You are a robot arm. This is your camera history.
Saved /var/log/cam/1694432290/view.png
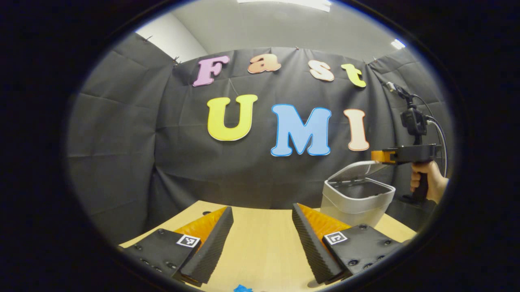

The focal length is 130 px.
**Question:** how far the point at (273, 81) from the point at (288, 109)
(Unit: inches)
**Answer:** 9.9

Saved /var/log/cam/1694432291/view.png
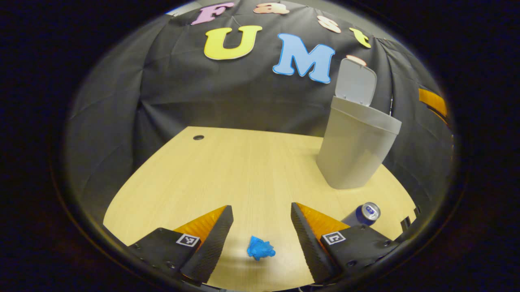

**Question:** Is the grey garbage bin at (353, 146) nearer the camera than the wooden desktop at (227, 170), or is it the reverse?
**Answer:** grey garbage bin

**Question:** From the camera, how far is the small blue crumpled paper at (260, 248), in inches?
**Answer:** 7.4

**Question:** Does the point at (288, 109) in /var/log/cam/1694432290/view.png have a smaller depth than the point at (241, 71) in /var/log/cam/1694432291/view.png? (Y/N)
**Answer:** N

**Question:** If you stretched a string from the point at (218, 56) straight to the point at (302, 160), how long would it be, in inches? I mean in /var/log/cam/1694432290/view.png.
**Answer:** 43.1

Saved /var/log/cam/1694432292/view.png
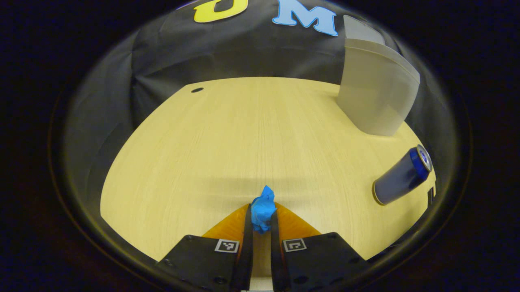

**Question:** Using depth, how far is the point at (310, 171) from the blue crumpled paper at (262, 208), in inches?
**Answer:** 4.3

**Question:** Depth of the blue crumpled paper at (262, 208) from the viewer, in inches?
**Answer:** 4.6

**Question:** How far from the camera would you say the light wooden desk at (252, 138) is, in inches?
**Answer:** 9.5

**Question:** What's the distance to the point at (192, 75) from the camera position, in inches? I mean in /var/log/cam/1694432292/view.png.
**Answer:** 20.0

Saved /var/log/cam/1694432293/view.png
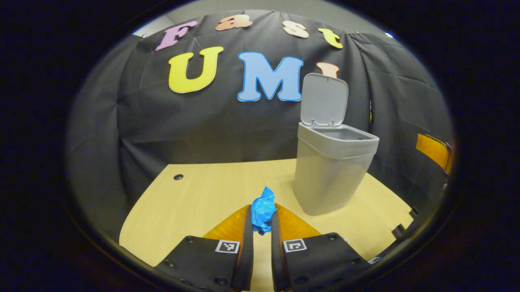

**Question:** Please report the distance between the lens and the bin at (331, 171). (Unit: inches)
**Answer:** 10.4

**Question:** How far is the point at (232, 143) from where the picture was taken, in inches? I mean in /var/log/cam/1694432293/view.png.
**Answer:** 26.9

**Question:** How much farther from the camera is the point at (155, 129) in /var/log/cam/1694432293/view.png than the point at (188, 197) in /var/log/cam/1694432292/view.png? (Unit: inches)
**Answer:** 15.9

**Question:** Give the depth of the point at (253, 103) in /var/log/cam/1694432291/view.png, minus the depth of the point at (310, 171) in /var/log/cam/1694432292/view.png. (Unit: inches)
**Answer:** 18.4

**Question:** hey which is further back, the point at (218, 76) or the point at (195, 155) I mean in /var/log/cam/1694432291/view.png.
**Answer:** point at (218, 76)

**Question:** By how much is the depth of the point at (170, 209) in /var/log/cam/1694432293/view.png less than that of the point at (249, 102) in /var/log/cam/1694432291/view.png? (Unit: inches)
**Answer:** 12.1

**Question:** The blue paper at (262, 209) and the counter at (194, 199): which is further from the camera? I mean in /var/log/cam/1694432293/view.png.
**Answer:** counter

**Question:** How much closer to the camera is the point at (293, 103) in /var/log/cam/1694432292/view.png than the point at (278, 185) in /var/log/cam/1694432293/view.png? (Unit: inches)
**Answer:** 7.2

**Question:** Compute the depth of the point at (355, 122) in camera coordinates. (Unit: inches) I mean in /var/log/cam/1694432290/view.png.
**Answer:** 25.6

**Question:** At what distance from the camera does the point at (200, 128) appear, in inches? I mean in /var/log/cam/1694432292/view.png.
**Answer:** 10.5

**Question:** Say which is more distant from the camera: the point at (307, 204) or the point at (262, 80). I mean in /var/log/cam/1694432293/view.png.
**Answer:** point at (262, 80)

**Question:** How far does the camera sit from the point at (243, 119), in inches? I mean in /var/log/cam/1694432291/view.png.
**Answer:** 27.7

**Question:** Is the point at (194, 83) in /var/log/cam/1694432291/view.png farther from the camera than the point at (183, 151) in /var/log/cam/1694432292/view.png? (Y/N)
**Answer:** Y

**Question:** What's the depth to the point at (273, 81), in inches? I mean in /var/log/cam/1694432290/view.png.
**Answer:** 28.3

